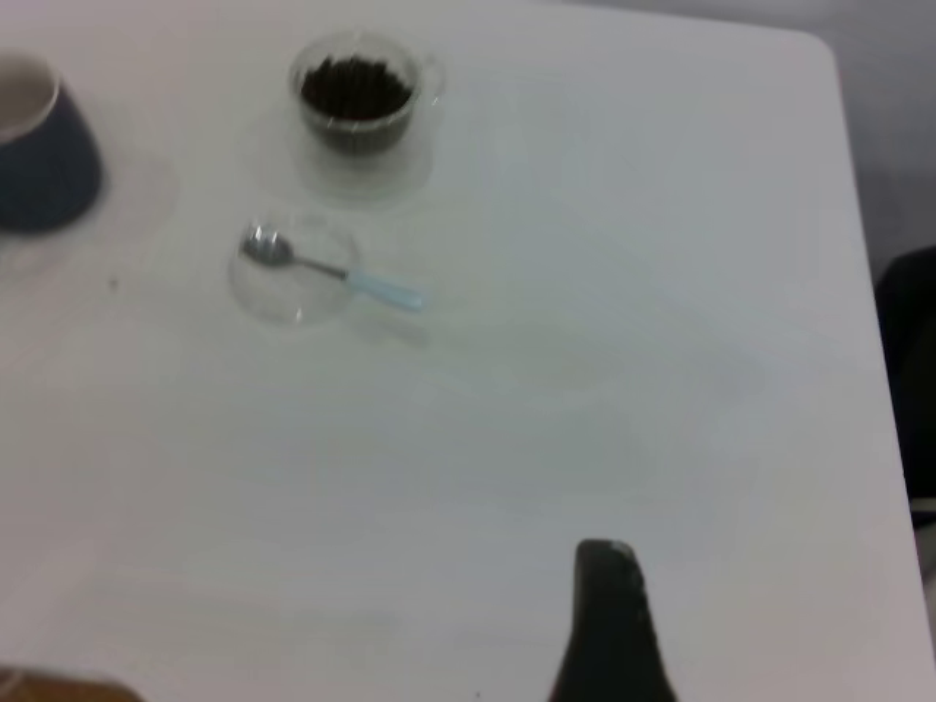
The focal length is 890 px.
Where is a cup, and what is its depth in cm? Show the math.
Location: (50, 161)
Opposite edges: (51, 68), (51, 228)
Size in pixels = 228 - 68 = 160 px
Actual size ≈ 10.1 cm
Distance from the camera = focal length × actual size / size in pixels = 890 × 10.1 / 160 = 56.2 cm
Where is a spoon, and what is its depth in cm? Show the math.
Location: (265, 244)
Opposite edges: (245, 236), (412, 311)
Size in pixels = √((412 - 245)² + (311 - 236)²) = 183 px
Actual size ≈ 12.6 cm
Distance from the camera = focal length × actual size / size in pixels = 890 × 12.6 / 183 = 61.3 cm
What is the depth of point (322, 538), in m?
0.506
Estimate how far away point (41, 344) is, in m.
0.560
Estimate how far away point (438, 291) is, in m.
0.597
